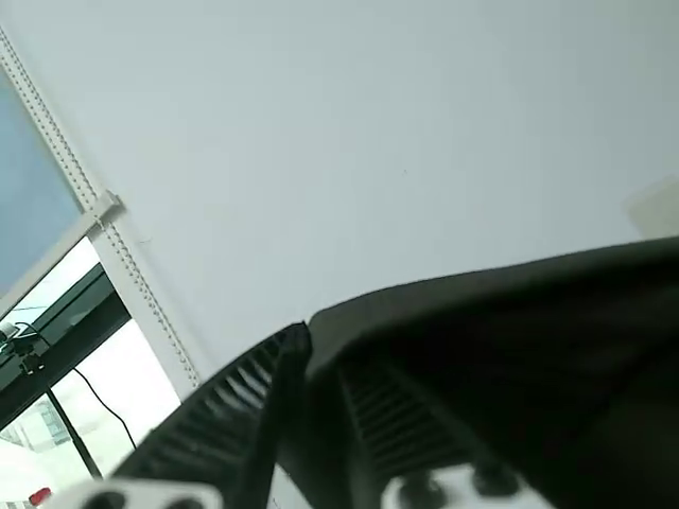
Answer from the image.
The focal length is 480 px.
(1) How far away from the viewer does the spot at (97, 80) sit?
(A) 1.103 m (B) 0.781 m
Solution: (B) 0.781 m
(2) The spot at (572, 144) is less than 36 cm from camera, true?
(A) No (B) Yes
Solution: (A) No
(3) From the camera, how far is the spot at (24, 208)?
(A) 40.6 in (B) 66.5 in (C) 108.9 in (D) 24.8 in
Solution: (A) 40.6 in
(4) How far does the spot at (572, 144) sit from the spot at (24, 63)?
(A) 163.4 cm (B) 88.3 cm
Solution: (B) 88.3 cm
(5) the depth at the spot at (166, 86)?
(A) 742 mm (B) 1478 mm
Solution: (A) 742 mm
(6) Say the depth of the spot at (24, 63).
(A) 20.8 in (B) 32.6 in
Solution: (B) 32.6 in
